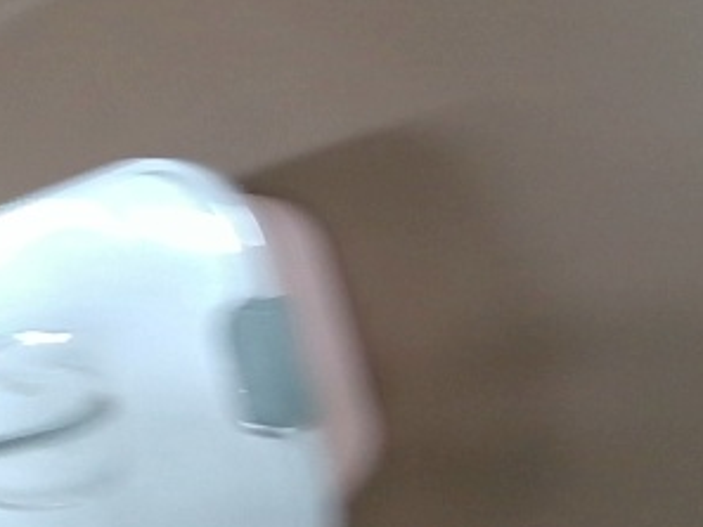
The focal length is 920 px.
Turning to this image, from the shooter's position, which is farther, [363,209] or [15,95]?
[15,95]

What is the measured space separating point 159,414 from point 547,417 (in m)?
0.23

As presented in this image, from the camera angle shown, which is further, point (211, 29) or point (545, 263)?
point (211, 29)

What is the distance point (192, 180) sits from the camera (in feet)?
1.47

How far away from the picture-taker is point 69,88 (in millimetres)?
646

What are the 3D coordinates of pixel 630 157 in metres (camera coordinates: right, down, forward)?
(0.148, -0.058, 0.516)

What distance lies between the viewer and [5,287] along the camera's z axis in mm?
500

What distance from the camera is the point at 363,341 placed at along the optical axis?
585 mm

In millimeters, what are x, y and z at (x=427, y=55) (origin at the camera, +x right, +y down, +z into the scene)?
(43, -123, 549)

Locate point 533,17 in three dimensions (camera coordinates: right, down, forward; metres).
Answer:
(0.100, -0.138, 0.525)

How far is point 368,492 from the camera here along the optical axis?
1.952ft

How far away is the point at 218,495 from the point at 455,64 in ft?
0.91

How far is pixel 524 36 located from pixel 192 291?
239 millimetres

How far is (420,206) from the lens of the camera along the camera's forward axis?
1.843ft

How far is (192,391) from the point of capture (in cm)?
45.3

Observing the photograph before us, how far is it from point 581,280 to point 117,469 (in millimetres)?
276

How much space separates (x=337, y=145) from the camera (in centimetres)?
57.6

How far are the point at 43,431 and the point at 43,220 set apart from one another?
0.12 m

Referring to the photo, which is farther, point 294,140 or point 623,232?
point 294,140

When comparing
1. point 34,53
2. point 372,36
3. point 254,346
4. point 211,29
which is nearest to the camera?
point 254,346

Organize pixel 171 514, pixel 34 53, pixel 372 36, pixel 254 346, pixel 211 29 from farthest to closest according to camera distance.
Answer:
pixel 34 53 > pixel 211 29 > pixel 372 36 > pixel 171 514 > pixel 254 346

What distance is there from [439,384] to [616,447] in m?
0.10

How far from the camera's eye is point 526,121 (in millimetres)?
533
